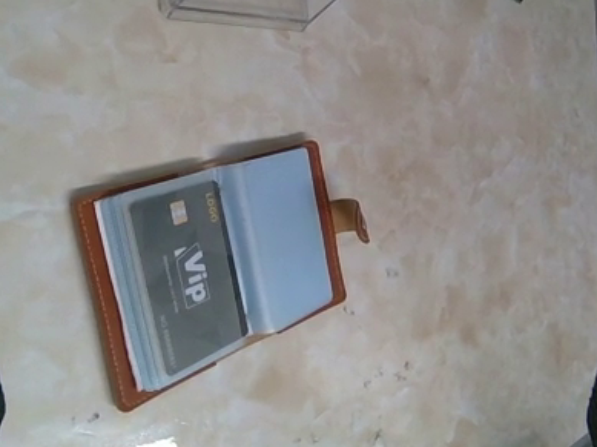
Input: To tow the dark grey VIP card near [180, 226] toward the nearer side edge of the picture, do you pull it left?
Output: yes
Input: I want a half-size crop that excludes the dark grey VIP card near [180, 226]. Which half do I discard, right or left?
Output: left
